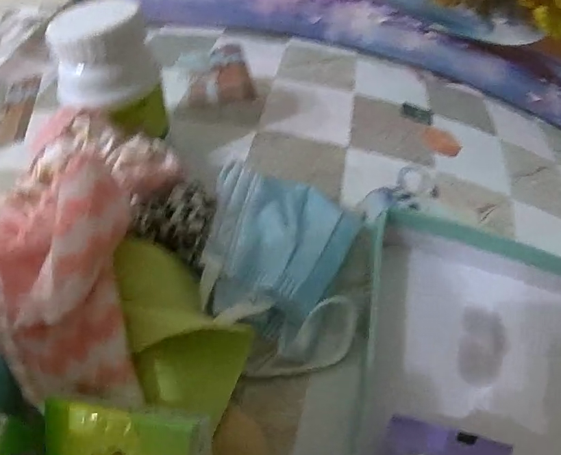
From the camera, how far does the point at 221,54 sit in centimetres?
34.3

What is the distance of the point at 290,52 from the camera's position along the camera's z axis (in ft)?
1.16

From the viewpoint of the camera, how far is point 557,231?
0.26 meters

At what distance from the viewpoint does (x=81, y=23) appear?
0.582ft

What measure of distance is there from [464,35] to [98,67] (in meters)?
0.31

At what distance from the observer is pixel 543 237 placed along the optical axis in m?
0.26

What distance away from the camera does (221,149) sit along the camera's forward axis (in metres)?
0.27

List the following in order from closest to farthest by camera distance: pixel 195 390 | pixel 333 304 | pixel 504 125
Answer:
pixel 195 390
pixel 333 304
pixel 504 125

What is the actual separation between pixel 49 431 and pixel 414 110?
318 millimetres

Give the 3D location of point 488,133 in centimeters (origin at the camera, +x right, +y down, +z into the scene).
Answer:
(17.2, -8.6, 31.5)

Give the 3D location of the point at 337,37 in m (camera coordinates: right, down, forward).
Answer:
(0.057, -0.180, 0.364)

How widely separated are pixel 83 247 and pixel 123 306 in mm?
32

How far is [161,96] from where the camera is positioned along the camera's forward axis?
0.747ft

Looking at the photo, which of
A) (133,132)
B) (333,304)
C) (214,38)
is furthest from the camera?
(214,38)

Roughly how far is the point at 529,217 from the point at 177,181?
0.771 ft

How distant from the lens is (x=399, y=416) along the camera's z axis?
0.16 m

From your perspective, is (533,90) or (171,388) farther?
(533,90)

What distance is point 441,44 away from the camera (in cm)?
34.6

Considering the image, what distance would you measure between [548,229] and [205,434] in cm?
26.8

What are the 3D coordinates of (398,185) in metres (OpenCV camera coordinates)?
(0.075, -0.029, 0.263)

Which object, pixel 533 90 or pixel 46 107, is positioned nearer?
pixel 46 107

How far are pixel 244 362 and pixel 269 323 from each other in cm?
2.8
